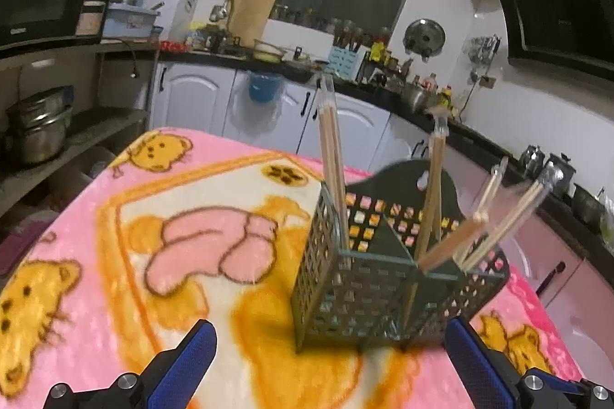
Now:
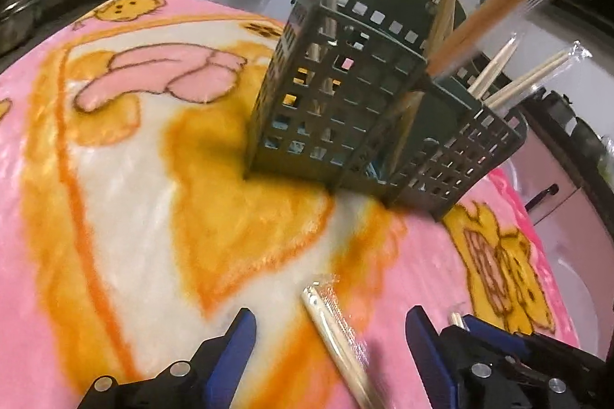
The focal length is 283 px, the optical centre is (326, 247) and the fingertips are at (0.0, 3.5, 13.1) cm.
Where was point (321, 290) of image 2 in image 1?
out of view
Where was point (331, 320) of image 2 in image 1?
out of view
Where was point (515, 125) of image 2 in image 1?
[498, 268]
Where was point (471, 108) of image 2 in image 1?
[457, 278]
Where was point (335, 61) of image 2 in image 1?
[353, 280]
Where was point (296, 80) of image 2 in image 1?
[327, 296]
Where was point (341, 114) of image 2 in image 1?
[361, 308]
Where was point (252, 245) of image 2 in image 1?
[309, 403]
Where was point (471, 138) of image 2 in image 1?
[461, 293]
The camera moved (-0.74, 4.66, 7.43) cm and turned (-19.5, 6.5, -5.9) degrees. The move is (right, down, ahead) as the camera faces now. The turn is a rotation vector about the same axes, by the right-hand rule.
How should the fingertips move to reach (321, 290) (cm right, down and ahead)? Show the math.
In image 1: out of view, so can't triangulate
Depth: about 14.1 cm
Right of the camera = (x - centre x) * depth / focal length = (321 - 326) * 14.1 / 283 = -0.2 cm
Down from the camera = (y - centre y) * depth / focal length = (290 - 247) * 14.1 / 283 = 2.1 cm
From the fingertips = (right, down, depth) - fingertips = (-0.2, 2.1, 14.1) - (0.0, 3.5, 13.1) = (-0.2, -1.4, 1.0) cm
Between the fingers? maybe
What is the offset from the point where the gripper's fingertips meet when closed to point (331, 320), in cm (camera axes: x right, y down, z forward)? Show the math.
In image 1: out of view, so can't triangulate
Depth: about 13.2 cm
Right of the camera = (x - centre x) * depth / focal length = (331 - 326) * 13.2 / 283 = 0.2 cm
Down from the camera = (y - centre y) * depth / focal length = (320 - 247) * 13.2 / 283 = 3.4 cm
From the fingertips = (right, down, depth) - fingertips = (0.2, 3.4, 13.2) - (0.0, 3.5, 13.1) = (0.2, -0.1, 0.1) cm
Between the fingers? yes
